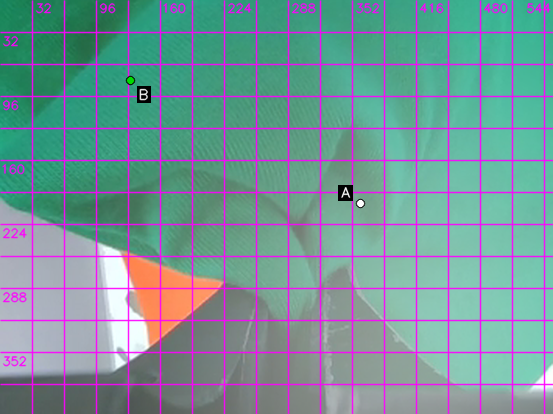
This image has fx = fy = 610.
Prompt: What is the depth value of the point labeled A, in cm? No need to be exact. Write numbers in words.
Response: Twelve centimetres.

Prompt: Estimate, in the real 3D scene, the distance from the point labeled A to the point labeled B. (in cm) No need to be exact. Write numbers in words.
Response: Five centimetres.

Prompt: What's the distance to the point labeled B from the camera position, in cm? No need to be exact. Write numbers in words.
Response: Ten centimetres.

